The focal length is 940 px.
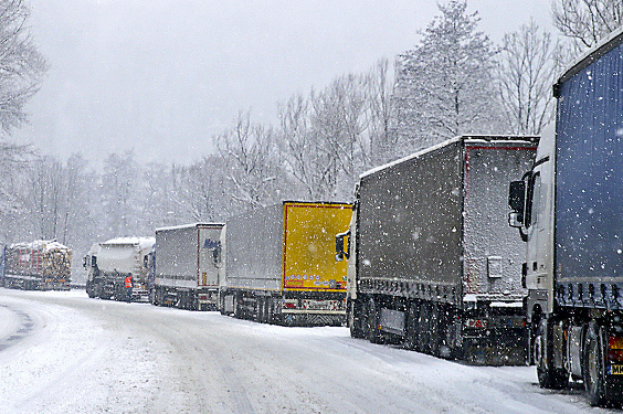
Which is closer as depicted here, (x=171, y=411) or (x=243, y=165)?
(x=171, y=411)

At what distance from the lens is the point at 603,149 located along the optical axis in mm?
10827

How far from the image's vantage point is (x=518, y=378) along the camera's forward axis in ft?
49.2

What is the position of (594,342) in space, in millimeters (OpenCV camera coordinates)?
(3445, 1658, 11651)

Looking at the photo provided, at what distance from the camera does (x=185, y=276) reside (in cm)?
4448

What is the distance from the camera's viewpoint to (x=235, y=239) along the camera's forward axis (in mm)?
36685

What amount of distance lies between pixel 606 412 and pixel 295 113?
168ft

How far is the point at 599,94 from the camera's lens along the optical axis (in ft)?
36.2

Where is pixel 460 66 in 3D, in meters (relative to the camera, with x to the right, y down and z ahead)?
(7.85, -7.44, 50.37)

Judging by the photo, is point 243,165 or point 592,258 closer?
point 592,258

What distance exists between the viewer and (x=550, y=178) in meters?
13.3

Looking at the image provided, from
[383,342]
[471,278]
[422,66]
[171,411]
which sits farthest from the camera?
[422,66]

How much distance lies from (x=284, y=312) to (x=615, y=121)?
20.0 meters

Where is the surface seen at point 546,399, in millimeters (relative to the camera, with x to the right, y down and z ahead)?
(3020, 2481, 12279)

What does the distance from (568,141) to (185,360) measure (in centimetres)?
751

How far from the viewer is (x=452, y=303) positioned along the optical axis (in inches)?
674

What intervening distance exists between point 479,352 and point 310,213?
45.7 feet

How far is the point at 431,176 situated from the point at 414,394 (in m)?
7.33

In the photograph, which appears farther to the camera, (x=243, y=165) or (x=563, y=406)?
(x=243, y=165)

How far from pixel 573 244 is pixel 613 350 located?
150 cm

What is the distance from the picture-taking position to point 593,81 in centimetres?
1127

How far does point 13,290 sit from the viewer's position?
6555cm

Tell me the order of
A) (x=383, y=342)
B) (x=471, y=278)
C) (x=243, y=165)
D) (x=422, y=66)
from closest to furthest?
1. (x=471, y=278)
2. (x=383, y=342)
3. (x=422, y=66)
4. (x=243, y=165)
